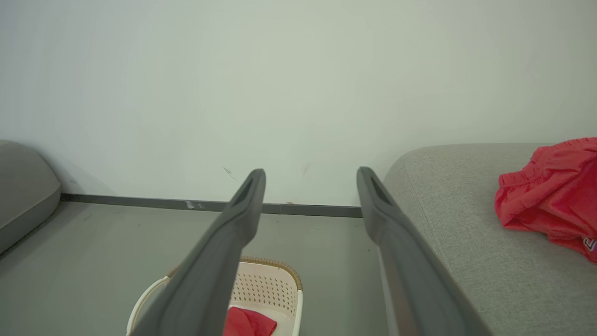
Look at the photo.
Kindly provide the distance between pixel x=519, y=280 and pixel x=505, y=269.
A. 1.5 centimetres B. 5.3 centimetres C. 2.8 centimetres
A.
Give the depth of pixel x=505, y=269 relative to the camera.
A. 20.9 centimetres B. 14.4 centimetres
A.
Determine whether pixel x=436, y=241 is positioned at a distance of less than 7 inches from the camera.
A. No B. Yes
A.
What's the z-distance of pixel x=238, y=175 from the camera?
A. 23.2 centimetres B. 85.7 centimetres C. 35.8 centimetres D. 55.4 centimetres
D.
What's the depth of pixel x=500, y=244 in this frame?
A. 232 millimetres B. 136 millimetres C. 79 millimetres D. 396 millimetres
A.
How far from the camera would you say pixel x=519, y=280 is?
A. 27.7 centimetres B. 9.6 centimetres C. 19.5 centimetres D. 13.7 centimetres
C.
